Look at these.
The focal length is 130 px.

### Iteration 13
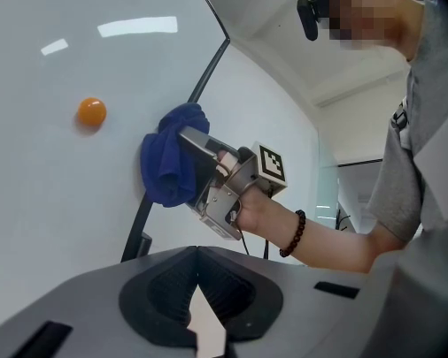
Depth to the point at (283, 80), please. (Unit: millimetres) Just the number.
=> 1403
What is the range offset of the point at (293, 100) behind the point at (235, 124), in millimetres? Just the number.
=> 633

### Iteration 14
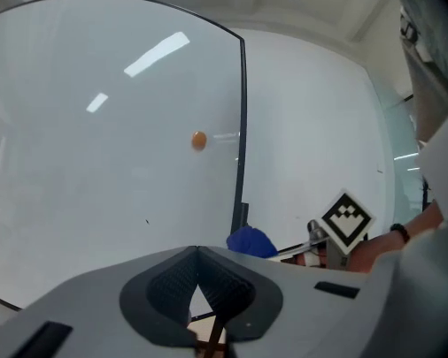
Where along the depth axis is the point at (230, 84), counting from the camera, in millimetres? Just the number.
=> 337
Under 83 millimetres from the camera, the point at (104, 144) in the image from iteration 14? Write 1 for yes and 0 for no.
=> 0
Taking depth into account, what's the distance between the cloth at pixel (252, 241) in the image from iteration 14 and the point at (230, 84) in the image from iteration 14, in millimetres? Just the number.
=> 394
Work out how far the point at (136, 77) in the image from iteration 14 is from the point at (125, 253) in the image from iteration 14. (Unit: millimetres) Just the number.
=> 345
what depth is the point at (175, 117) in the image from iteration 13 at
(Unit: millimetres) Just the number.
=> 188
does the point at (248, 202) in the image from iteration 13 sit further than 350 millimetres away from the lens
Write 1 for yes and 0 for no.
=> 0
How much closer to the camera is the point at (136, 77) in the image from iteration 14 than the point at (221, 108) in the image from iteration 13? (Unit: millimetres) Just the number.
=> 540
